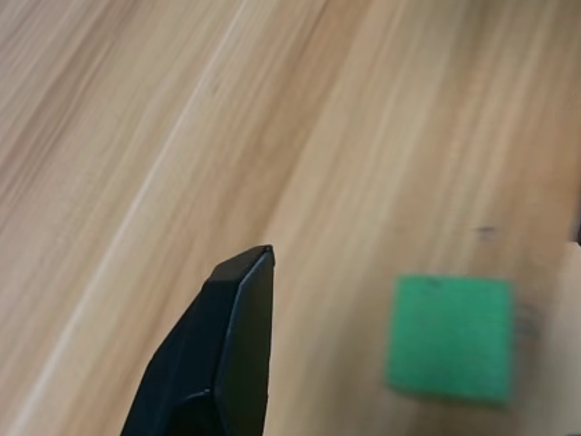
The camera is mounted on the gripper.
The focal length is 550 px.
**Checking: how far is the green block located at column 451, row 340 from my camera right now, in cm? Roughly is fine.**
~22 cm

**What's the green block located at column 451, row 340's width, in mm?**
~52 mm

